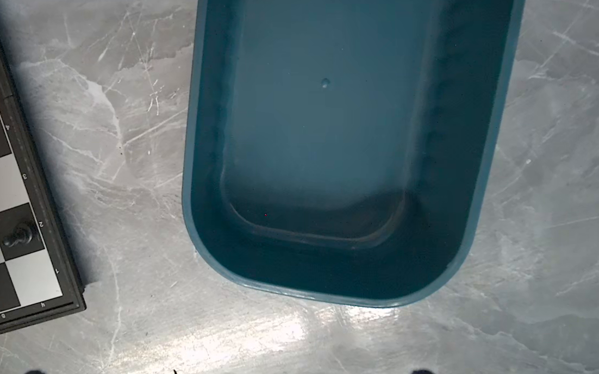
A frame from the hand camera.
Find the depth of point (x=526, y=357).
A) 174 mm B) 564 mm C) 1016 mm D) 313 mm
D) 313 mm
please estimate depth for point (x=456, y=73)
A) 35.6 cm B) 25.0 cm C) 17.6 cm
B) 25.0 cm
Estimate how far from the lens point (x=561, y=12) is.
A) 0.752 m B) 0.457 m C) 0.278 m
C) 0.278 m
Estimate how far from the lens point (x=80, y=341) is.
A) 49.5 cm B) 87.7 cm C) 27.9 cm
C) 27.9 cm
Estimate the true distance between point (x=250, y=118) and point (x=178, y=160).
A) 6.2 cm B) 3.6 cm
A) 6.2 cm
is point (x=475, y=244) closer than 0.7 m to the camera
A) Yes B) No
A) Yes
